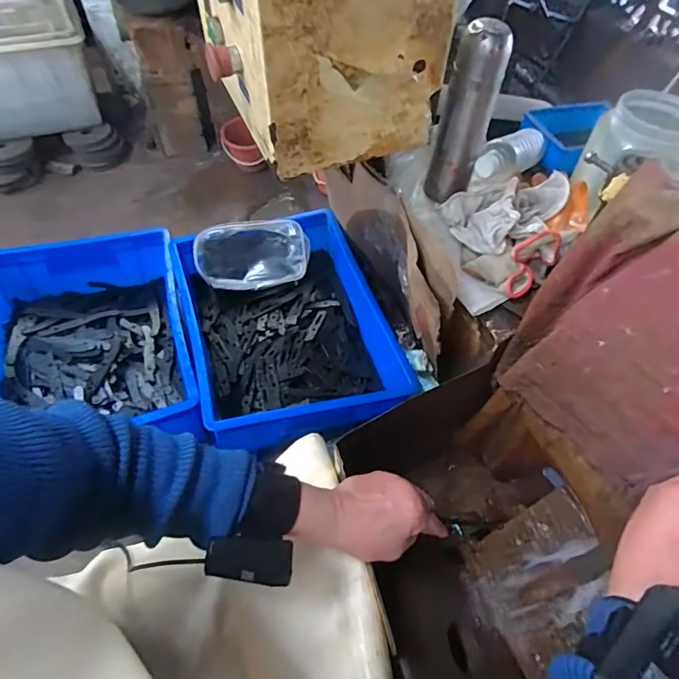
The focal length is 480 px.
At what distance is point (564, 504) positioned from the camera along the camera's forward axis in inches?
20.13

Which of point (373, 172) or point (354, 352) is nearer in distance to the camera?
point (373, 172)

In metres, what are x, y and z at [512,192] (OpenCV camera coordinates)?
(0.208, -0.177, 0.558)

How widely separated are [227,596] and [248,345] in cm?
43.3

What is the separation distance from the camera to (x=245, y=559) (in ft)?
1.339

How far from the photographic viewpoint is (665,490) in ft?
1.098

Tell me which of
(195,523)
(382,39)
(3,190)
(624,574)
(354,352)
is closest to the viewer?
(624,574)

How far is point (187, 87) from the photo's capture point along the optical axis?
1.975 m

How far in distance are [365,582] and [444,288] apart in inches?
13.27

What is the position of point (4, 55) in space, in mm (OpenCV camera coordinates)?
(-1219, -1037, 1783)

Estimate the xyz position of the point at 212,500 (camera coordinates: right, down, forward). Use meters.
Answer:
(-0.105, 0.134, 0.411)

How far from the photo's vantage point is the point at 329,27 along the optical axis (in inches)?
16.84

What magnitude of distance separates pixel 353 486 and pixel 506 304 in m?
0.301

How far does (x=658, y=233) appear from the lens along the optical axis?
1.383 feet

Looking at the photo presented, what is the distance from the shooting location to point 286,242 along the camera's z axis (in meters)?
0.861

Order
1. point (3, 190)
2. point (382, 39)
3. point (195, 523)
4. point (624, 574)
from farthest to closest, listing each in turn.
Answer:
point (3, 190), point (382, 39), point (195, 523), point (624, 574)

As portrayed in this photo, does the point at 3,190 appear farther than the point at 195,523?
Yes

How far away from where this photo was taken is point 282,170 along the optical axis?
1.725 feet

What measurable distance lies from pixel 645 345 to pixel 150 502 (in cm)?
44.2

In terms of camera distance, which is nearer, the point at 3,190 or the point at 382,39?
the point at 382,39

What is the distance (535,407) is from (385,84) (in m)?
0.373

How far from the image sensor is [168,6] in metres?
1.780

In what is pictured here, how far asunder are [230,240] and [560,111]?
2.148 feet
